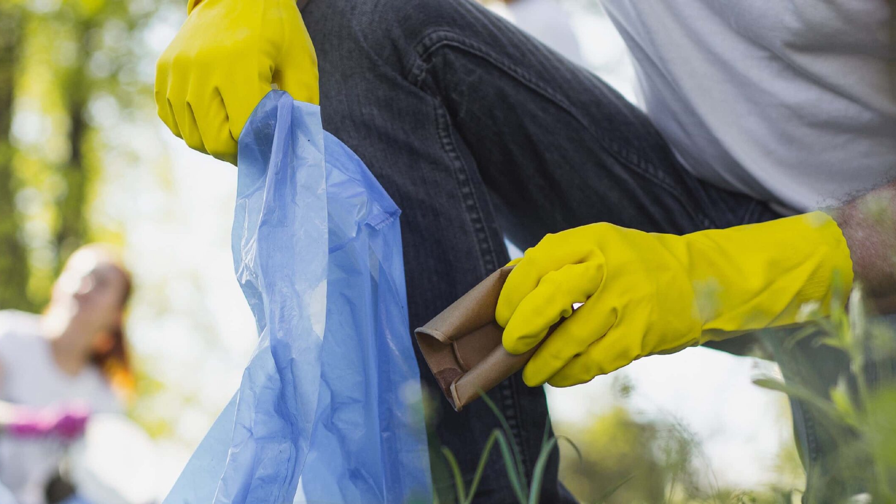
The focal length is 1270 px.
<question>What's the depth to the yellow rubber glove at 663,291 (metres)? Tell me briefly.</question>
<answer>About 0.46 meters from the camera.</answer>
